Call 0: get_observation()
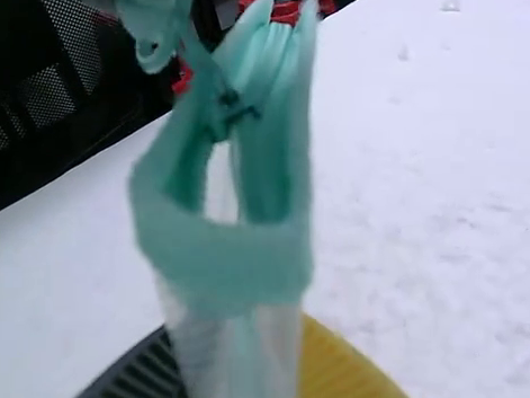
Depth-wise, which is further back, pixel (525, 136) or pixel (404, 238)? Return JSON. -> {"value": "pixel (525, 136)"}
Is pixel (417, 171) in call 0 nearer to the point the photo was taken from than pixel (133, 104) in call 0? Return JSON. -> {"value": true}
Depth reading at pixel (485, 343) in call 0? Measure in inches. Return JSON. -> {"value_in": 10.6}
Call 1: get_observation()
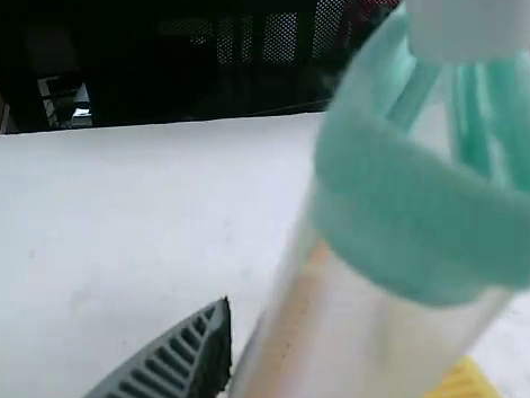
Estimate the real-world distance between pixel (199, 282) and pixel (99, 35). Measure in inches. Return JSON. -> {"value_in": 14.3}
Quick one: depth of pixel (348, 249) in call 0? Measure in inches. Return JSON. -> {"value_in": 13.6}
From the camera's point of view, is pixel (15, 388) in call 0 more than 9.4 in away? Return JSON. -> {"value": true}
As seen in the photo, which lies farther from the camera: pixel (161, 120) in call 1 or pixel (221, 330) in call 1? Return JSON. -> {"value": "pixel (161, 120) in call 1"}
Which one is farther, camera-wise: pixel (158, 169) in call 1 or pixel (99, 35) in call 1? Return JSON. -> {"value": "pixel (99, 35) in call 1"}
